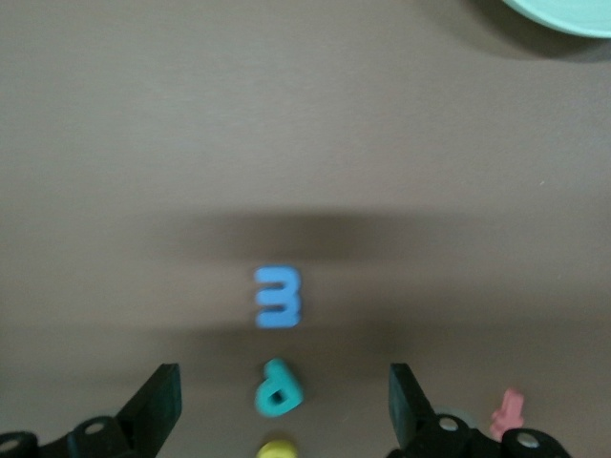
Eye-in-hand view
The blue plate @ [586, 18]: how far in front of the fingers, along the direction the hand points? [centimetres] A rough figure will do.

5

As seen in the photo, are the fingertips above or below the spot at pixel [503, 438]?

above

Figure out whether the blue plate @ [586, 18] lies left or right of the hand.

right

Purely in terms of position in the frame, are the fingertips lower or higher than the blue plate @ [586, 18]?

lower

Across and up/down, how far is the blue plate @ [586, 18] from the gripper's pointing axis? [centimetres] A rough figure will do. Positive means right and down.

(16, -17)

